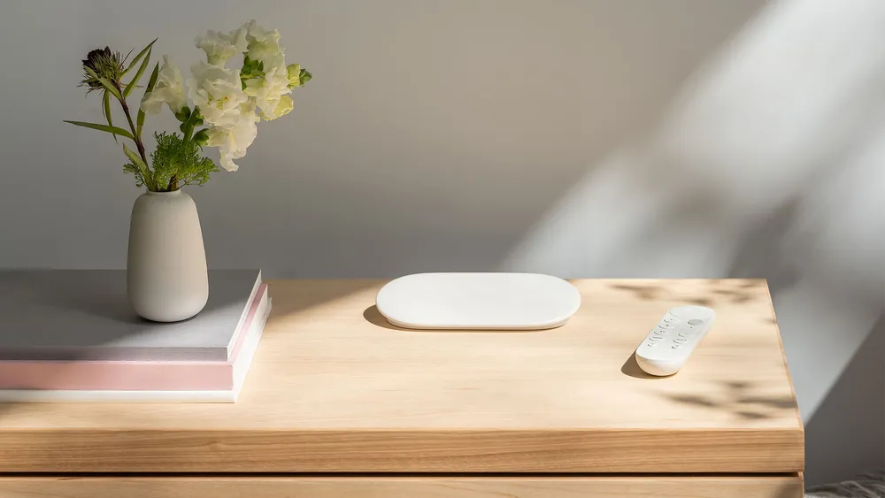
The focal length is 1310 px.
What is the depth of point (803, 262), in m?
1.20
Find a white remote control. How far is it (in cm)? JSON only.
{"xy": [673, 340], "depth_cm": 98.1}
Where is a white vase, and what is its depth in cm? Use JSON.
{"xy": [165, 258], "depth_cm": 96.1}
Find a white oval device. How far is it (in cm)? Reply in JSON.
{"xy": [478, 301], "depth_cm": 106.6}
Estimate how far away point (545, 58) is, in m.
1.15
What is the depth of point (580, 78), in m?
1.16
